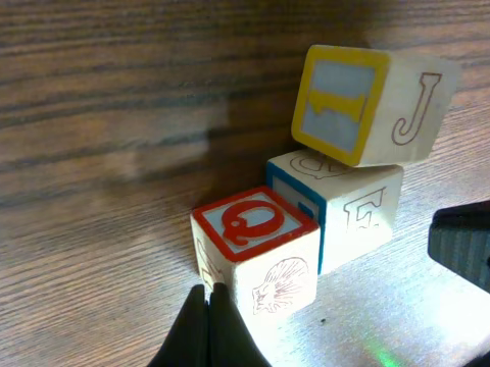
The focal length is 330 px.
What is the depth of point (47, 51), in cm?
7.5
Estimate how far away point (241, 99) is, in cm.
10.1
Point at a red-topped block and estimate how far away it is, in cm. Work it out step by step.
Pixel: (255, 234)
Endpoints: (248, 191), (271, 315)
Apparent span = sqrt((271 - 248)^2 + (315 - 191)^2) = 126 px
Real span: about 3.9 cm
Distance = focal length * real span / apparent span = 330 * 3.9 / 126 = 10.2 cm
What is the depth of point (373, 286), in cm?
18.5
